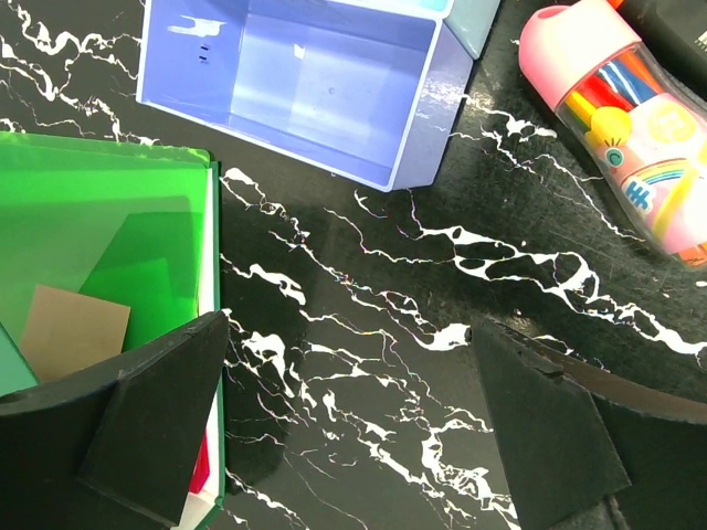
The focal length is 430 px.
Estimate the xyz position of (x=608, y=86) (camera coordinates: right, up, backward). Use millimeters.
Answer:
(107, 77, -181)

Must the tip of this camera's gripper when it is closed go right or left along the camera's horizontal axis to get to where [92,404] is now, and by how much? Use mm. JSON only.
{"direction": "left", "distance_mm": 44}

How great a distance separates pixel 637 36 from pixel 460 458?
0.243 meters

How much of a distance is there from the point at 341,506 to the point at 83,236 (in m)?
0.326

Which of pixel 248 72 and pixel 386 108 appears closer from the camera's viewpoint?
pixel 386 108

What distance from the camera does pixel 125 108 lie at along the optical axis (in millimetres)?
361

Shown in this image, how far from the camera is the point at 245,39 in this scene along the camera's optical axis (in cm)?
29.5

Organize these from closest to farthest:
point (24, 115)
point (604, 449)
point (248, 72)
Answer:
point (604, 449), point (248, 72), point (24, 115)

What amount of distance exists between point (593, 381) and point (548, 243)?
0.161 metres

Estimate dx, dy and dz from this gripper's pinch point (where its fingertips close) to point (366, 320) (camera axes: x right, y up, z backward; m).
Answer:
(0.009, -0.015, -0.139)

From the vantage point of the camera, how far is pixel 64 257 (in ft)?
1.336

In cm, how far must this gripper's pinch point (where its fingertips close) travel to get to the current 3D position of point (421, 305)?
12.8

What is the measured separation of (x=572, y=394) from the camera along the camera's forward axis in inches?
3.27

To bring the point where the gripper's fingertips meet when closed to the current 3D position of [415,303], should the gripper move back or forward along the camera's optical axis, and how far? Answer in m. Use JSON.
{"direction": "forward", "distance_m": 0.122}

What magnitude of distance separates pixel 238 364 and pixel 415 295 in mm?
161

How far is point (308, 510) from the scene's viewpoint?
33.1 cm

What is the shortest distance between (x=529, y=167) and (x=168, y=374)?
207mm

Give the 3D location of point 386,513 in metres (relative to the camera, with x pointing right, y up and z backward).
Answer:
(0.022, -0.172, -0.301)

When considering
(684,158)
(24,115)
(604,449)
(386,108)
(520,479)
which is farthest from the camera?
(24,115)

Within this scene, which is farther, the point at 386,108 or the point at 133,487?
the point at 386,108

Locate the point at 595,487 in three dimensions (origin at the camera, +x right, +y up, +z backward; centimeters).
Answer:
(4.2, -3.9, -7.5)

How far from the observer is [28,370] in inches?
8.41

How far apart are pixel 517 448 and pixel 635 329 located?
0.151m

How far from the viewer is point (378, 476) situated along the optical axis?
0.982ft

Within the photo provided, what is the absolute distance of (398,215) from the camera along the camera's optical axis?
26.9 centimetres

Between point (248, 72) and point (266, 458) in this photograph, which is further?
point (266, 458)

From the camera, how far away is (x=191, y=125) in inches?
13.11
